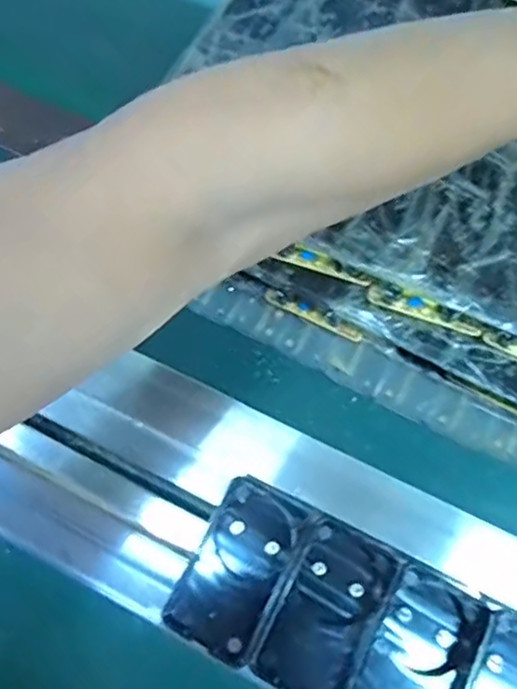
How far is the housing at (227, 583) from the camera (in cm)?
30.1
